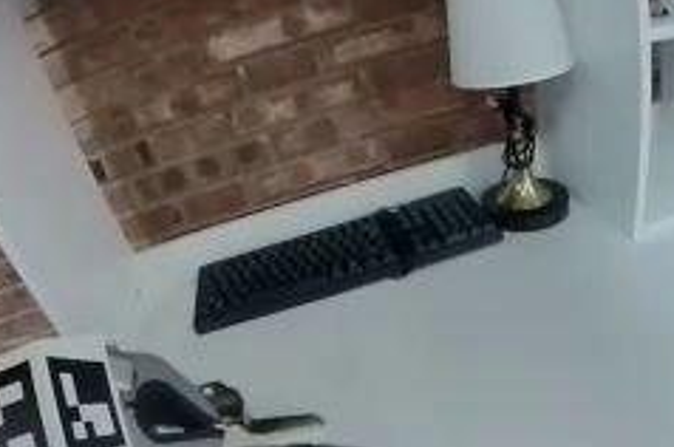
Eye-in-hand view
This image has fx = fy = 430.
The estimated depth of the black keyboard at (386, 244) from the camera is 58.1 cm.
